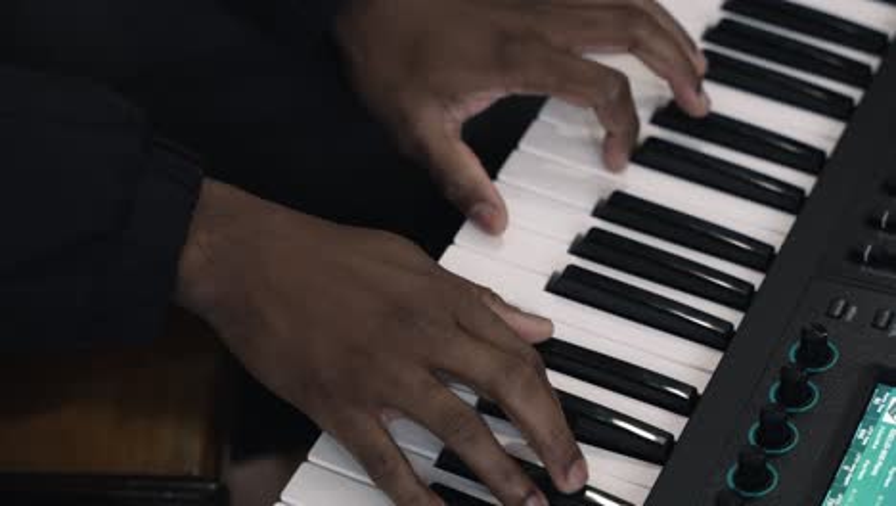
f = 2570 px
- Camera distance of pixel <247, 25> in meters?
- 1.43 meters
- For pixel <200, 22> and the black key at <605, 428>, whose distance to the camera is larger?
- pixel <200, 22>
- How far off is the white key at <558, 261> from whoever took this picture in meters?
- 1.24 meters
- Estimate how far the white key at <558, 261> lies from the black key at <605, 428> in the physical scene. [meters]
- 0.12 meters
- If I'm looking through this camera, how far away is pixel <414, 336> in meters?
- 1.15 meters
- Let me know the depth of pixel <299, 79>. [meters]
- 1.43 meters
